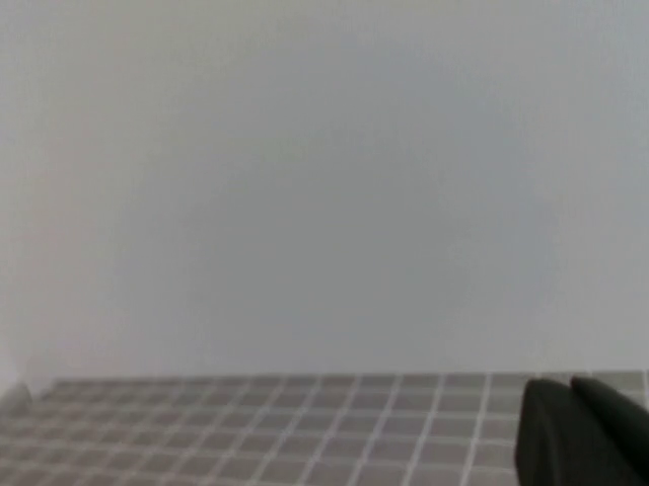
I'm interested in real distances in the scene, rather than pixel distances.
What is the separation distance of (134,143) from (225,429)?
28.9 centimetres

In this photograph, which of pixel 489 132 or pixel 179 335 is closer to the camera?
pixel 489 132

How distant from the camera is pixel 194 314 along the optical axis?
0.653 m

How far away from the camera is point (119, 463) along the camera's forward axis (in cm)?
56.7

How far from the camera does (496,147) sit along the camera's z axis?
0.500 metres

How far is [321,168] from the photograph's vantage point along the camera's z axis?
1.815 feet

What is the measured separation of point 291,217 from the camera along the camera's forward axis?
57.9 centimetres

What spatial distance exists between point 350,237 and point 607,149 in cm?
22.3

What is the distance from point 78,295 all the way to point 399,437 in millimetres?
397

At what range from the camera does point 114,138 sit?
23.80 inches

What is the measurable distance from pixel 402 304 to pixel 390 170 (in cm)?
12.8

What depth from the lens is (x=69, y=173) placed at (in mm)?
636

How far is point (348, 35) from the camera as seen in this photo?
1.655 feet

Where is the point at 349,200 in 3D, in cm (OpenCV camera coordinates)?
(2.4, -5.0, 55.5)

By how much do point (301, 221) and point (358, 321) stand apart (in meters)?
0.113

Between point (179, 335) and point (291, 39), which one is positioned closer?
point (291, 39)

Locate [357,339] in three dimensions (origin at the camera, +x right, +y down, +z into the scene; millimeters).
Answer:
(34, 82, 606)

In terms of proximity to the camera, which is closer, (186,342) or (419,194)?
(419,194)

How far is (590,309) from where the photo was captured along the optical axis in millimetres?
524

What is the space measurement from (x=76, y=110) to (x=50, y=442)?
1.098 ft

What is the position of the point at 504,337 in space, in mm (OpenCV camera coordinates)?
(165, 74, 560)
